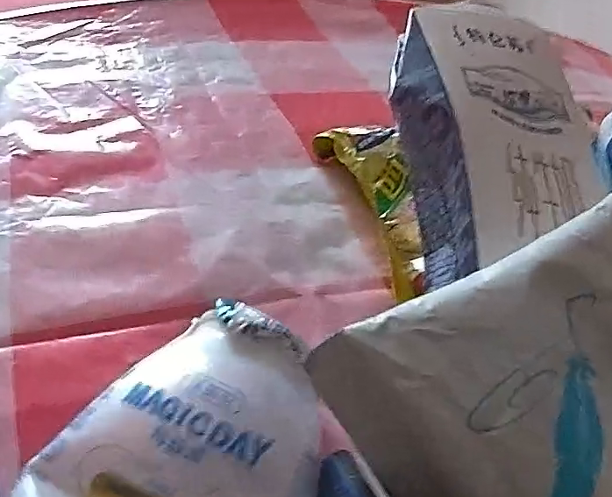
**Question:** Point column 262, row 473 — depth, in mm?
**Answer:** Looks like 100 millimeters.

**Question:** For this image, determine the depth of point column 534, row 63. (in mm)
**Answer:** About 153 millimeters.

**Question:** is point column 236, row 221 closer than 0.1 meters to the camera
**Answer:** no

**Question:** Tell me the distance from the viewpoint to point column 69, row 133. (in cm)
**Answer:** Estimated at 19.4 centimeters.

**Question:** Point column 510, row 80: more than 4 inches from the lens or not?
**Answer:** yes

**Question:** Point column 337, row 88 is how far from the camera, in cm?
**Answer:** Roughly 25.4 centimeters.

